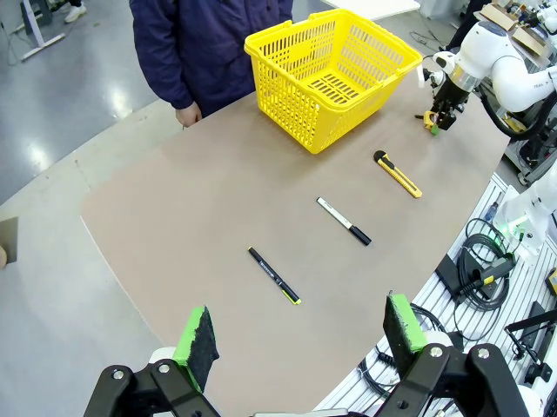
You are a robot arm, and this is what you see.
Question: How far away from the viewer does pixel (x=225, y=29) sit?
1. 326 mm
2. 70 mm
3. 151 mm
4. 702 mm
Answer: 4

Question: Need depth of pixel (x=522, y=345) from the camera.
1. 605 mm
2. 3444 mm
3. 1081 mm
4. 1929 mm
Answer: 1

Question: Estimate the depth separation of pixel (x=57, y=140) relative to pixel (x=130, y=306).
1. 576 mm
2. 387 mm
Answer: 2

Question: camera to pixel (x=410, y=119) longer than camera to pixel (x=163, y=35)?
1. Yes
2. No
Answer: 1

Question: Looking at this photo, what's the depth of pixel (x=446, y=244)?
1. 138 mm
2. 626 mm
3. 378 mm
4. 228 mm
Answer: 2

